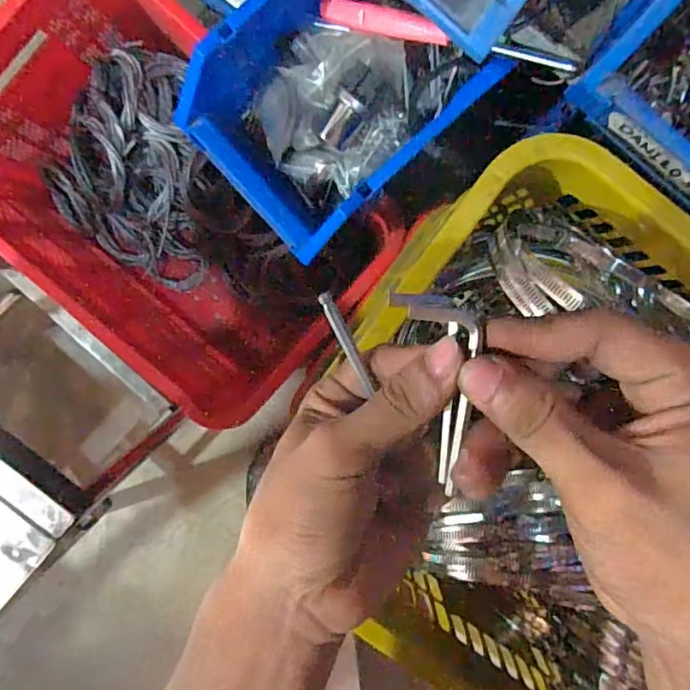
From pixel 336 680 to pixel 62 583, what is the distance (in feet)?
2.022

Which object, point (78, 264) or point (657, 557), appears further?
point (78, 264)

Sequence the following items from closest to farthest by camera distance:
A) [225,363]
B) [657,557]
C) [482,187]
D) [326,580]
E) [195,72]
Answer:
[657,557], [326,580], [482,187], [195,72], [225,363]

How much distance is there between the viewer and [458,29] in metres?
0.361

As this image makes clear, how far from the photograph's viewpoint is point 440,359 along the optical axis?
19.3cm

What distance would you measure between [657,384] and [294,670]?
17.2 cm

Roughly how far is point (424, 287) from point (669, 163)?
0.187 meters

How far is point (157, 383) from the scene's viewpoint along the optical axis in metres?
0.801

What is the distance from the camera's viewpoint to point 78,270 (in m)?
0.764

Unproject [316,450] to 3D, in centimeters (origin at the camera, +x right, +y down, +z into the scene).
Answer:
(-1.0, 3.9, 19.9)

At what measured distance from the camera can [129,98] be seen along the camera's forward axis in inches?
29.27

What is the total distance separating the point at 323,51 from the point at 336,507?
1.597 ft

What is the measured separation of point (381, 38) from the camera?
505 mm

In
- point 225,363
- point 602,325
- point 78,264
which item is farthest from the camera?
point 225,363

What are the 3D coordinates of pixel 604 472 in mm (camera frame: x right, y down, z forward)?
(80, 39, 164)

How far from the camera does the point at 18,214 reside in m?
0.770

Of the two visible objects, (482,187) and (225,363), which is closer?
(482,187)

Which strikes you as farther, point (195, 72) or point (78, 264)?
point (78, 264)

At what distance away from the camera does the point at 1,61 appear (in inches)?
27.05

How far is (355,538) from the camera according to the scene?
20.4cm

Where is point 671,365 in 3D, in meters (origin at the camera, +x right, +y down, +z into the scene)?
(0.105, 0.007, 0.170)

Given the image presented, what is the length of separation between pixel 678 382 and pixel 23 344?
1052mm

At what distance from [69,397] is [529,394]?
41.04 inches
